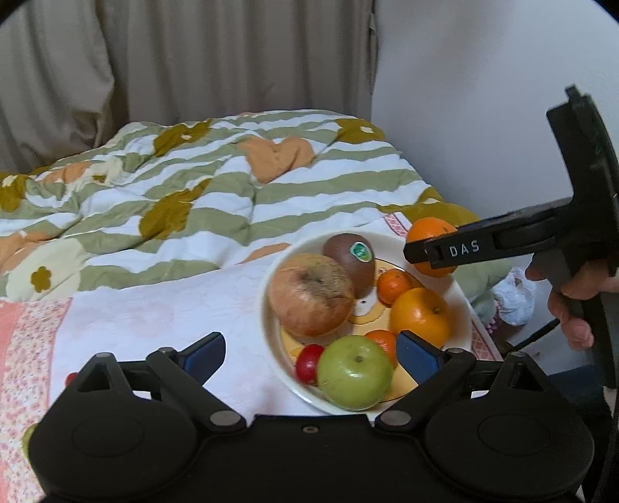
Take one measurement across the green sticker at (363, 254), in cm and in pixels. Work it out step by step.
Actual size ≈ 2.3 cm
Opposite edges: (352, 244), (371, 260)
Size in pixels = sqrt((371 - 352)^2 + (260 - 244)^2) = 25 px
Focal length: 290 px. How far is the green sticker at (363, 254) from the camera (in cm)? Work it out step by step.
Distance = focal length * actual size / size in pixels = 290 * 2.3 / 25 = 26.7 cm
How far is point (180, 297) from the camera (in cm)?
28.9
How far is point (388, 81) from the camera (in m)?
0.968
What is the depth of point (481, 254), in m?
0.146
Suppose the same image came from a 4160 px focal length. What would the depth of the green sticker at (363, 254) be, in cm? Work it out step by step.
Distance = focal length * actual size / size in pixels = 4160 * 2.3 / 25 = 382.7 cm
